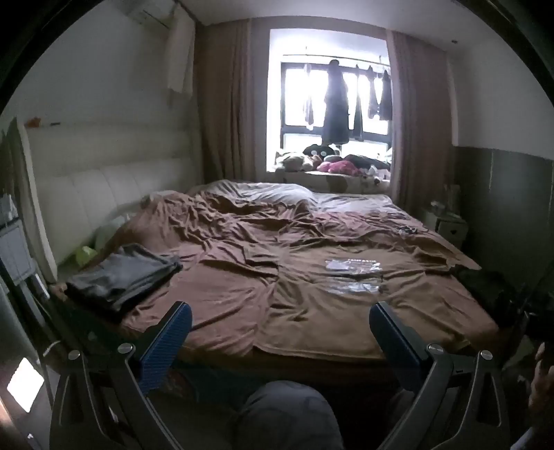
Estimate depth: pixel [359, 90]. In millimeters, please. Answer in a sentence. The distance between the lens and pixel [359, 90] is 1991mm.
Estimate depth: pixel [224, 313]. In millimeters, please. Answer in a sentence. The distance between the lens and pixel [224, 313] is 456mm.
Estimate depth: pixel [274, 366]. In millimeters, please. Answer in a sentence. The distance between the lens and pixel [274, 366] is 351mm.
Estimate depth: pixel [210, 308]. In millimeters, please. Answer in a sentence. The distance between the lens and pixel [210, 308] is 469mm.
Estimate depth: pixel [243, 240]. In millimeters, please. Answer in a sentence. The distance between the lens and pixel [243, 240] is 868mm.
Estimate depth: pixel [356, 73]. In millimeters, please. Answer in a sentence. The distance between the lens and pixel [356, 73] is 1892mm.
